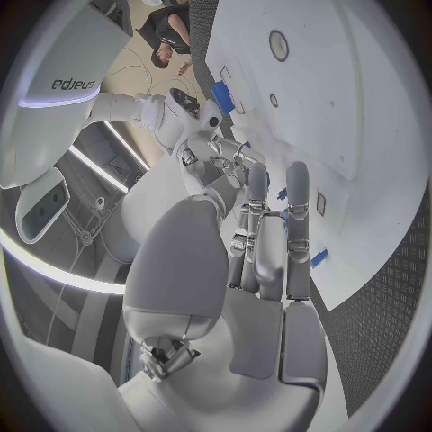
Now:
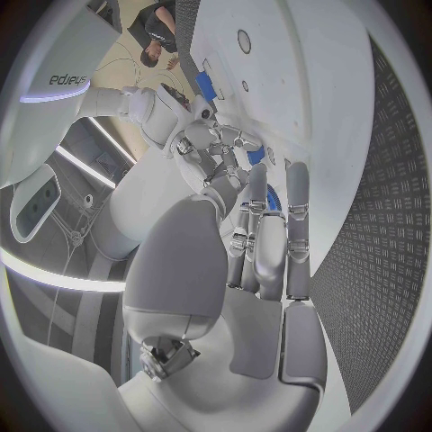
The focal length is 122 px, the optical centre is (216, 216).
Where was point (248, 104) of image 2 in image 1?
[276, 122]
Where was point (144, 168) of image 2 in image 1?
[157, 174]
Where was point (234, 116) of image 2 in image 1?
[254, 132]
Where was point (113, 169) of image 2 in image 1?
[127, 174]
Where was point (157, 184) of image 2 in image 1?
[169, 193]
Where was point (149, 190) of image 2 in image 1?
[161, 197]
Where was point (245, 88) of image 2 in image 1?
[273, 103]
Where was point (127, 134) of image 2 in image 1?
[141, 140]
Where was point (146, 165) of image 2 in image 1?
[159, 172]
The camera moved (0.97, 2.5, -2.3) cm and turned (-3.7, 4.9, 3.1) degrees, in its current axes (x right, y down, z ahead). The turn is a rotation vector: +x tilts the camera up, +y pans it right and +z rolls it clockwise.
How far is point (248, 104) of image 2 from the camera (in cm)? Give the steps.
Same point in image 1: (276, 122)
Lens distortion: too large to triangulate
Depth ~ 13.9 cm
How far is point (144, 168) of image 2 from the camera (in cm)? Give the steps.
Same point in image 1: (157, 174)
Lens distortion: too large to triangulate
Depth ~ 134.2 cm
